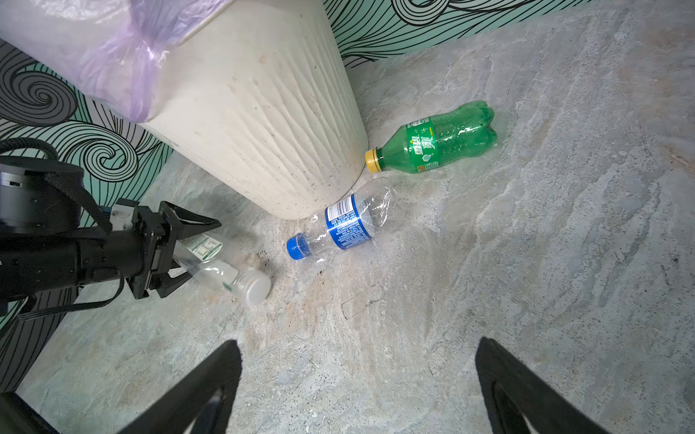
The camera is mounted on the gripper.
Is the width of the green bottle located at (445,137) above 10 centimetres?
no
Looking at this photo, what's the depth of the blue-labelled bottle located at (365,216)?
It's about 11.1 inches away.
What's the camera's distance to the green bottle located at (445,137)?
That's 11.4 inches.
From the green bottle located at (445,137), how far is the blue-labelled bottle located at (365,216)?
Somewhere around 5.0 inches.
